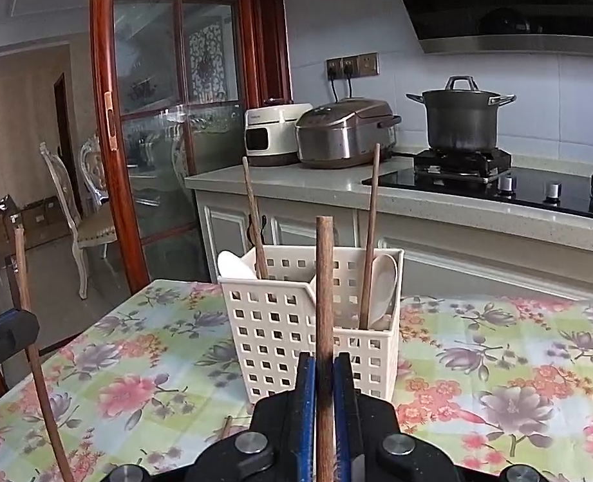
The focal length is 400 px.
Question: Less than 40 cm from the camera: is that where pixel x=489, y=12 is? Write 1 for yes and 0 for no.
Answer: 0

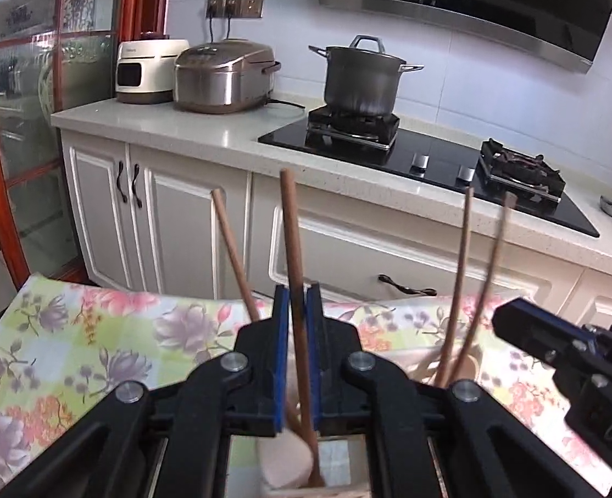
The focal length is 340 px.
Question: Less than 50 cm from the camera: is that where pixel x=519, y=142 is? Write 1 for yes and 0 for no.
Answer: 0

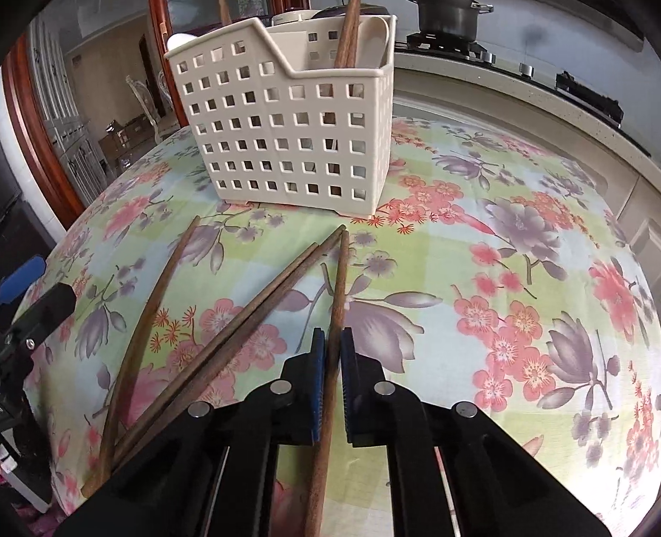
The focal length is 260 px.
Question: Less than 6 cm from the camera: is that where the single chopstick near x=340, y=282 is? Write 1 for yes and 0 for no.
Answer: 0

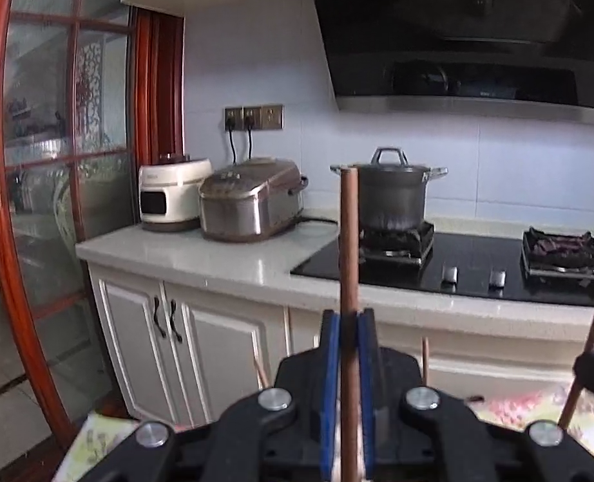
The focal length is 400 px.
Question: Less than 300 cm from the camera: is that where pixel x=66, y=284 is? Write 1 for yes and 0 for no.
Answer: 1

